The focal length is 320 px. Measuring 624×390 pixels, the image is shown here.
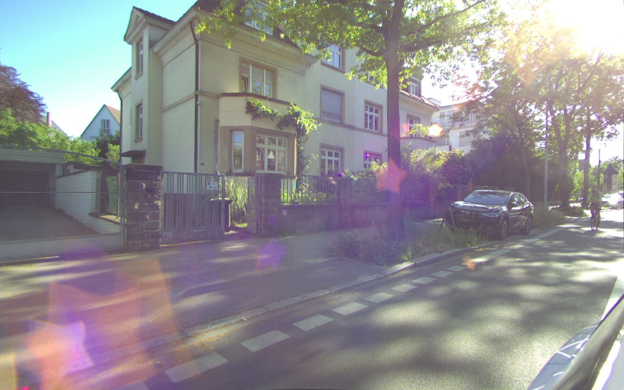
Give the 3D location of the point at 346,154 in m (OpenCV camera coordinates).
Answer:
(2.34, -2.11, 19.40)

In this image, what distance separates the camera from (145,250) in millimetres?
6985

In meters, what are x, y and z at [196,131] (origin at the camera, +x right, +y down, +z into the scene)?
(-4.56, -2.36, 13.15)

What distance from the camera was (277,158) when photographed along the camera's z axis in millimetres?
17929

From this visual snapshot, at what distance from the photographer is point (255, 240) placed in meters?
8.46

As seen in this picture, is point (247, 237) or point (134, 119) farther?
point (134, 119)

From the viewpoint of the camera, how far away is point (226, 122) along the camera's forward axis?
13.3 m

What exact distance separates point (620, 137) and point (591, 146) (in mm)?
2454

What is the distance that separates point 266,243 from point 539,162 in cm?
2790

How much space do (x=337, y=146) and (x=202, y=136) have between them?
8.31m

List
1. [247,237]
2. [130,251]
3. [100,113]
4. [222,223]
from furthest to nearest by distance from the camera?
[100,113] → [222,223] → [247,237] → [130,251]

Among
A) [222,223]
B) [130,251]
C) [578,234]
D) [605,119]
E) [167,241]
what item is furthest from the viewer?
[605,119]

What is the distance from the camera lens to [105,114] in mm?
53031

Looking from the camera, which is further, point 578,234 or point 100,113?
point 100,113

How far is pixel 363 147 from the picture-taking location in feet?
67.3

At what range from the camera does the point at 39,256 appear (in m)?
6.06

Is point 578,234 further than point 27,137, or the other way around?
point 27,137

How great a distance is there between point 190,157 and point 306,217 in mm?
6412

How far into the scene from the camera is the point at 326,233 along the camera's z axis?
1005 centimetres

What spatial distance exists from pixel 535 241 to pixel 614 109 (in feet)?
80.1

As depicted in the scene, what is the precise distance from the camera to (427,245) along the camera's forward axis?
7892 millimetres

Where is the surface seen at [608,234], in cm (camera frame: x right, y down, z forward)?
(1108, 152, 1190)

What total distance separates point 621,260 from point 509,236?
3742mm
